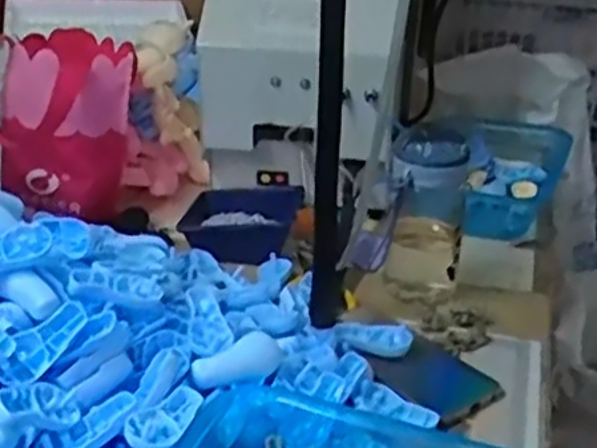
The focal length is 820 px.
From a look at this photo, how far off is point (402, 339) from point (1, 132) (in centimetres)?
48.0

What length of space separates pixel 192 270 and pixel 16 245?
264 mm

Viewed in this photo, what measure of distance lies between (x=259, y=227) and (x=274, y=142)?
0.126 m

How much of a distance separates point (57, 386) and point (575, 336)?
86.1 cm

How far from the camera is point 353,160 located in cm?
93.9

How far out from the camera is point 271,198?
3.206ft

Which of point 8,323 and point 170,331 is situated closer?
point 8,323

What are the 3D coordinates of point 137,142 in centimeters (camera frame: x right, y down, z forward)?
(-20.1, -10.1, 102.2)

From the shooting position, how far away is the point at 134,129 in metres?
1.029

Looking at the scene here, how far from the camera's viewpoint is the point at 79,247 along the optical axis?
0.645m

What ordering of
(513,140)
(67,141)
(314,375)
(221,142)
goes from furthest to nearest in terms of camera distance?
(513,140) > (221,142) > (67,141) > (314,375)

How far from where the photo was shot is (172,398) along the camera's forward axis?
56.2 centimetres

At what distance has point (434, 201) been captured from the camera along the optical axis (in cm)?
80.1

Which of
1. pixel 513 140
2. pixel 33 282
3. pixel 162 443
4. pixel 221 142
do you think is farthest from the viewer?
pixel 513 140

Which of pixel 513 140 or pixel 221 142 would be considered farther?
pixel 513 140

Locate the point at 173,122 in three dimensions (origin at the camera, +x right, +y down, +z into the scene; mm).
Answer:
(-159, -129, 1044)

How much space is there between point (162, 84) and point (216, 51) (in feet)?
0.383

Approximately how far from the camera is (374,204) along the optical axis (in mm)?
972

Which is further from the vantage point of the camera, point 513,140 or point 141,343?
point 513,140

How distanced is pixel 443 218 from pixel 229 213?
0.248 m

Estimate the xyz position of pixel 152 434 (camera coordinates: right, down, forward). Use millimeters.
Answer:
(-94, 135, 522)

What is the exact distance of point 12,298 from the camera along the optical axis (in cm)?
57.0

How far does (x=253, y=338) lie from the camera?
61.4cm
